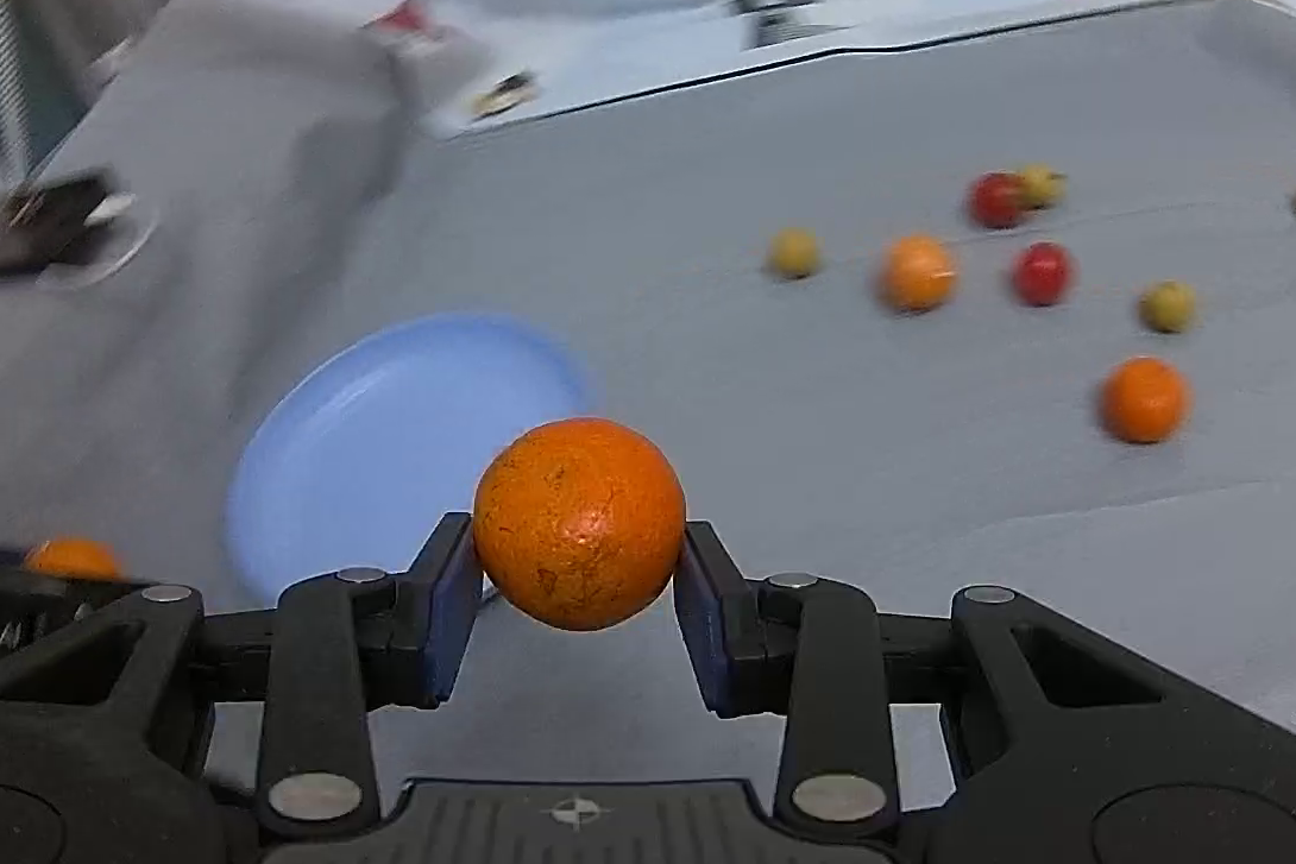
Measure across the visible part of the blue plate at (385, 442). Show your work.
Actual span: about 20.0 cm
Edge pixels: (237, 572), (527, 325)
Span in pixels = sqrt((527 - 237)^2 + (572 - 325)^2) = 381 px
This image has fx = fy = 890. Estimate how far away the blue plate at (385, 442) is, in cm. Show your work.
Depth = focal length * actual span / span in pixels = 890 * 20.0 / 381 = 46.7 cm
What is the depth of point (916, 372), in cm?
41.4
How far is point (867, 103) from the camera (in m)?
0.581
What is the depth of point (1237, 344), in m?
0.353
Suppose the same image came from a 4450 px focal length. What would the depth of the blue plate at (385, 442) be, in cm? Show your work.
Depth = focal length * actual span / span in pixels = 4450 * 20.0 / 381 = 233.6 cm
